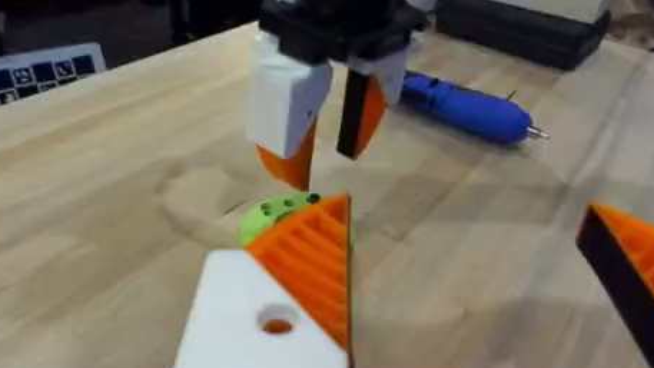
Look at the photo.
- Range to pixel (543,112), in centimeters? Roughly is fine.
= 64
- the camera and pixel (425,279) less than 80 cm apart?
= Yes
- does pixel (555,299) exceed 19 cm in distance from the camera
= Yes
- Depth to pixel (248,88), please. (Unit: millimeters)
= 650
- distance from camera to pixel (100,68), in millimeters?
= 1533
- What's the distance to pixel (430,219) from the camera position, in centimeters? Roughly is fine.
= 46
